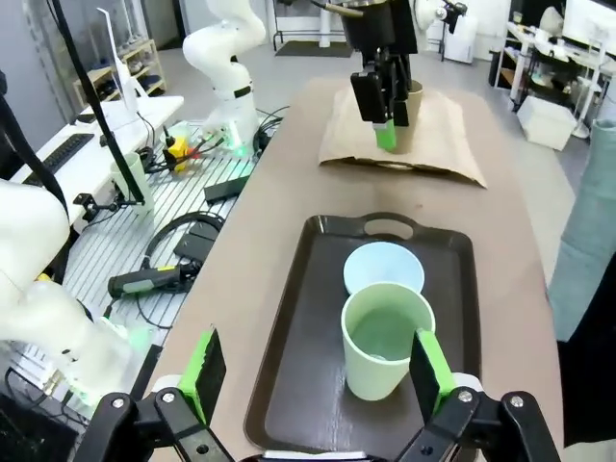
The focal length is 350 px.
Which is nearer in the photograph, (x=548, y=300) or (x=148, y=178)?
(x=548, y=300)

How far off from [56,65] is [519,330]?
3.310 m

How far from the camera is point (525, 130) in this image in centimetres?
232.6

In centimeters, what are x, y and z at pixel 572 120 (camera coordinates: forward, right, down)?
(204.3, 199.3, -91.0)

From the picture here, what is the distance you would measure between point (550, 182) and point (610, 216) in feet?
6.911

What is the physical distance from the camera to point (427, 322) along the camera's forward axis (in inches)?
12.42

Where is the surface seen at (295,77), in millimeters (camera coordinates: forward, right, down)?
(3208, -172, -1603)

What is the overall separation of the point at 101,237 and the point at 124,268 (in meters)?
0.162

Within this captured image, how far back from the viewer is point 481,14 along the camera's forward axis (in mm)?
3047

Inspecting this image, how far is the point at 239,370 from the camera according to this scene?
45.2 cm

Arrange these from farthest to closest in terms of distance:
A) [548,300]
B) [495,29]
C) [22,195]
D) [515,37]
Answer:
[495,29], [515,37], [548,300], [22,195]

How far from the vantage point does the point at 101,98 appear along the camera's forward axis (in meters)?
2.459

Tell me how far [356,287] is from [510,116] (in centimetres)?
294.4

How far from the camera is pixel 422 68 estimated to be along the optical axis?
129.76 inches

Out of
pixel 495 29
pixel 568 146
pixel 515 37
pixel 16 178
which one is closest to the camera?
pixel 16 178

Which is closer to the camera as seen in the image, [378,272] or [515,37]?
[378,272]

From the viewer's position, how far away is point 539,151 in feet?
7.357

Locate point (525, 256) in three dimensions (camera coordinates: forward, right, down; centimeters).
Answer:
(55.1, 38.4, 3.1)

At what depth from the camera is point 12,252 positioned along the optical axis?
0.326 metres

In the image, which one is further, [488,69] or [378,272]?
[488,69]

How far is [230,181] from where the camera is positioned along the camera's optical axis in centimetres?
94.7

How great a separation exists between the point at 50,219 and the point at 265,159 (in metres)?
0.492

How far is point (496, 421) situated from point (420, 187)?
647mm
